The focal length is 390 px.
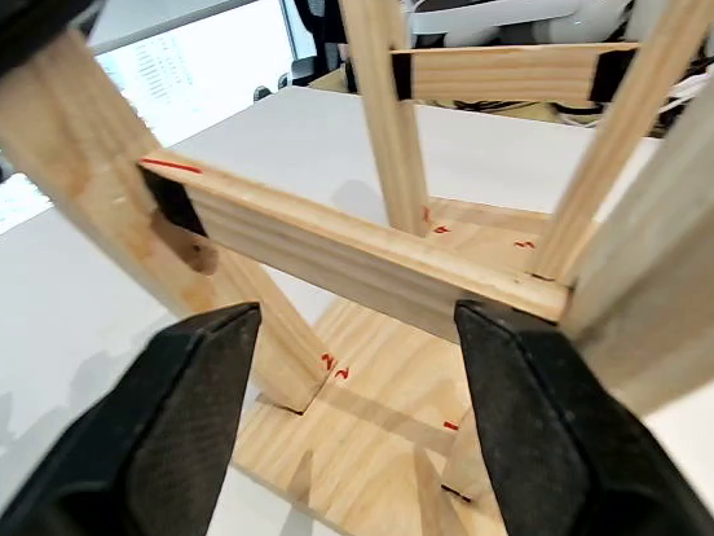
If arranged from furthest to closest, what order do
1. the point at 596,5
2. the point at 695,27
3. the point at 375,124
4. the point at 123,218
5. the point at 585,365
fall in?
the point at 596,5, the point at 375,124, the point at 695,27, the point at 123,218, the point at 585,365

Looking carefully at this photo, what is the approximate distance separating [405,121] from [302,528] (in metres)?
0.231

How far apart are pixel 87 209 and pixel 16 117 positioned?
29 mm

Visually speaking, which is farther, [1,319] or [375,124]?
[1,319]

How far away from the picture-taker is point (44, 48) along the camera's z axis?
0.335 feet

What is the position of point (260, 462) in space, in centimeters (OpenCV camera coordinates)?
(-5.1, 10.3, 20.2)

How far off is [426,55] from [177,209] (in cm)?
16.3

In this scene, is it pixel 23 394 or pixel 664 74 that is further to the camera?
pixel 23 394

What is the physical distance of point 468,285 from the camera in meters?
0.094

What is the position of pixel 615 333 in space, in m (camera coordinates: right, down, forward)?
(0.049, 0.013, 0.075)

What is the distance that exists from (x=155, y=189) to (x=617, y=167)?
21.1cm

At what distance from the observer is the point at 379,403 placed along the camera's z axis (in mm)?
216

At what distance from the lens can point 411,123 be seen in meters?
0.255

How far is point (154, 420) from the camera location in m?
0.056

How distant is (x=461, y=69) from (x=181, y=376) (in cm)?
21.4

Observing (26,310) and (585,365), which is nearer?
(585,365)

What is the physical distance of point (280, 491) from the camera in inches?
7.54

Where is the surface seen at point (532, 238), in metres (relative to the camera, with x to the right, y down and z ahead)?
(0.127, -0.021, 0.287)

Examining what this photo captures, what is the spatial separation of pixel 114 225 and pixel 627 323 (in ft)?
0.467

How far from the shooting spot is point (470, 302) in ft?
0.306

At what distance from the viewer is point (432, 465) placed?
188 mm

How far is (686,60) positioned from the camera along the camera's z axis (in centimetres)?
16.9

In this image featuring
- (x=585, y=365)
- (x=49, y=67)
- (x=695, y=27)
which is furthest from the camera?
(x=695, y=27)
